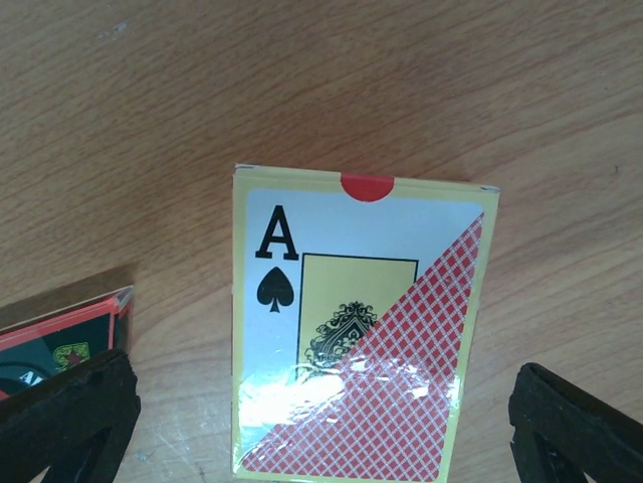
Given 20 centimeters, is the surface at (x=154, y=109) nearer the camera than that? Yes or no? Yes.
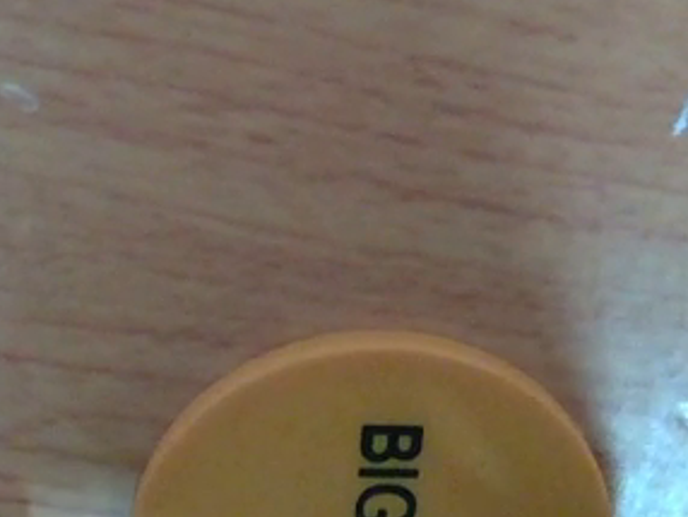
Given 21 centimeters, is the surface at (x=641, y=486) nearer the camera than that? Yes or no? Yes.
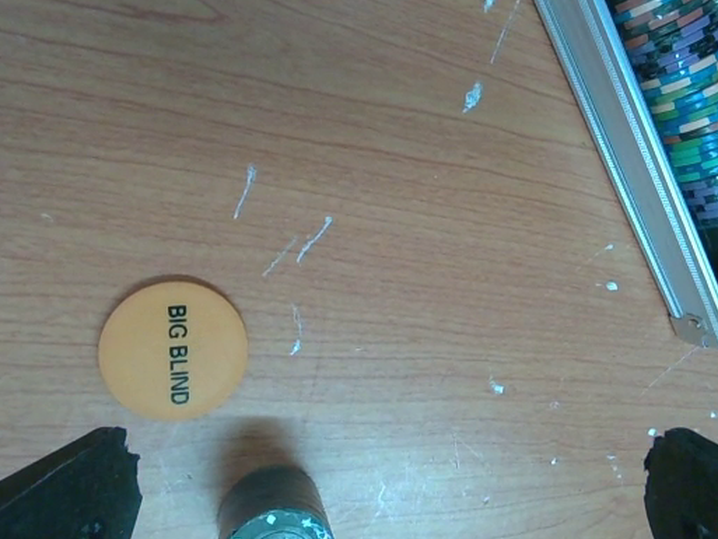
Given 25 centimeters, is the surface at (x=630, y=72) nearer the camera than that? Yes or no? Yes.
